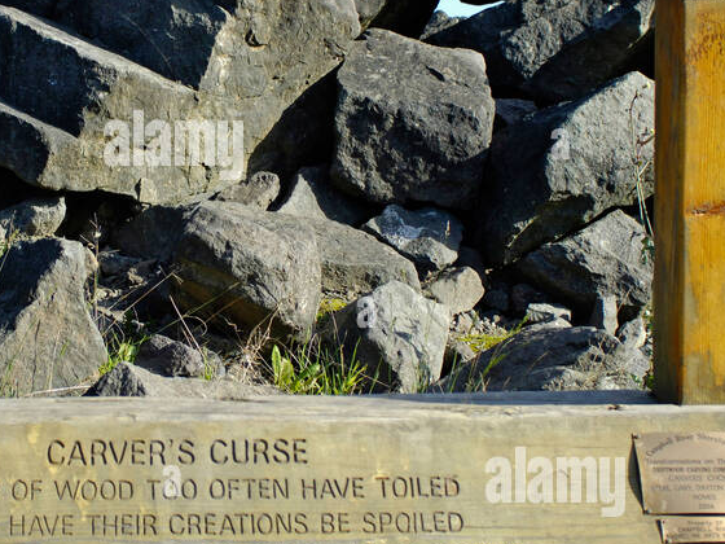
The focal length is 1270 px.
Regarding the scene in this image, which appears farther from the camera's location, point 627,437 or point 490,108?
point 490,108

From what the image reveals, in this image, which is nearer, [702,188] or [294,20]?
[702,188]

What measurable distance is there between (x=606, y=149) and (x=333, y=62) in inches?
73.8

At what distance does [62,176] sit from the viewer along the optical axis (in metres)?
7.54

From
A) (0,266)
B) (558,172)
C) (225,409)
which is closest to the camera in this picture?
(225,409)

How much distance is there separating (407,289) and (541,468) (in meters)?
2.94

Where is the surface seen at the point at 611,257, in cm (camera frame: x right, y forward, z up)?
(150, 807, 10)

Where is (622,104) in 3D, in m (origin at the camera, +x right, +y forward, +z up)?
(1.64, 8.44, 1.08)

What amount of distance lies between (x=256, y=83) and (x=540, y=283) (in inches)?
87.6

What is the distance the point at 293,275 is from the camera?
6.82 meters

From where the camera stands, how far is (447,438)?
4.01 metres

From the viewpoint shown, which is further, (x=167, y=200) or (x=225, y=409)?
(x=167, y=200)

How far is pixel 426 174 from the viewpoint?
27.6ft

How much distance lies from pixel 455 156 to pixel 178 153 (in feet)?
5.90

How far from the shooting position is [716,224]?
165 inches

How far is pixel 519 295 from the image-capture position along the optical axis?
323 inches

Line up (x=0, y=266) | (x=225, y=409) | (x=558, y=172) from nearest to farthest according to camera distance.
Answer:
(x=225, y=409) < (x=0, y=266) < (x=558, y=172)

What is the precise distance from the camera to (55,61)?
7723 millimetres

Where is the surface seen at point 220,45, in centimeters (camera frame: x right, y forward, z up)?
(-91, 819, 147)

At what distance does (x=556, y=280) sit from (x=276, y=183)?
1865 mm

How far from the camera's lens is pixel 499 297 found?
821cm

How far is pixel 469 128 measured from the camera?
27.7ft

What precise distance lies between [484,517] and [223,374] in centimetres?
280
